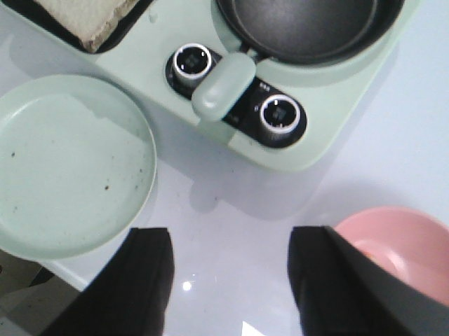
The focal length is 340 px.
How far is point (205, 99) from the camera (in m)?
0.256
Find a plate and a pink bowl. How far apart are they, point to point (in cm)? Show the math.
Plate: pixel (64, 169), depth ≈ 34.6 cm
Pink bowl: pixel (400, 245), depth ≈ 31.4 cm
Difference in the image plane ≈ 32.5 cm
Depth difference = 34.6 - 31.4 = 3.2 cm
Straight-line distance = √(difference in the image plane² + depth difference²) = √(32.5² + 3.2²) = 32.7 cm
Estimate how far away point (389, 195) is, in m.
0.343
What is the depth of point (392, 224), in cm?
29.9
